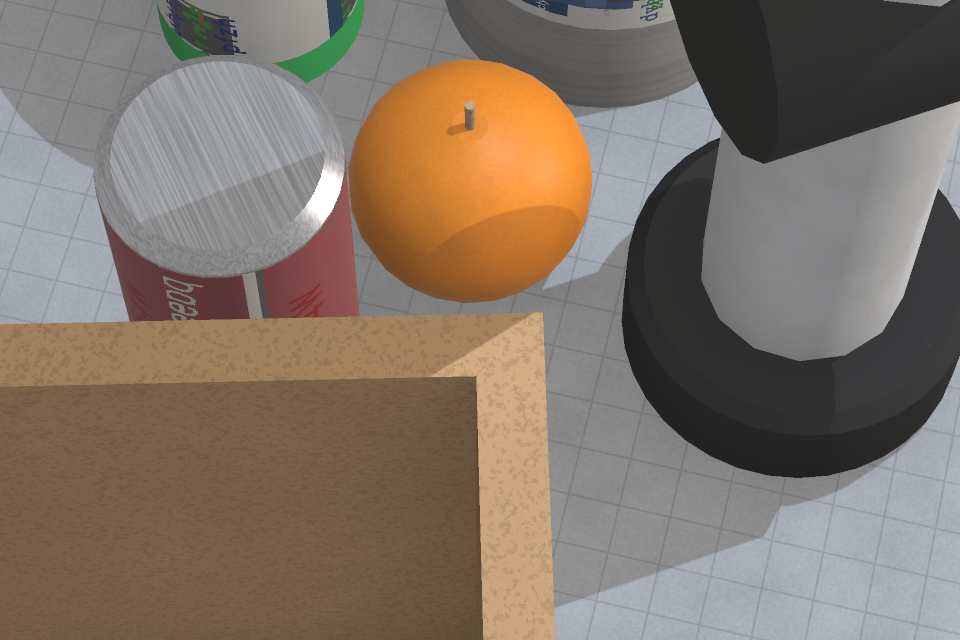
[request] The point at (904, 349) is how far from the camera? Answer in a sentence.
[reply] The camera is 668 millimetres from the point at (904, 349).
[request] Camera-to-point at (336, 362) range? Answer in a sentence.
[reply] The depth is 518 millimetres.
[request] what is distance of the point at (9, 607) to the camera
Answer in a sentence.
[reply] It's roughly 626 millimetres from the lens.
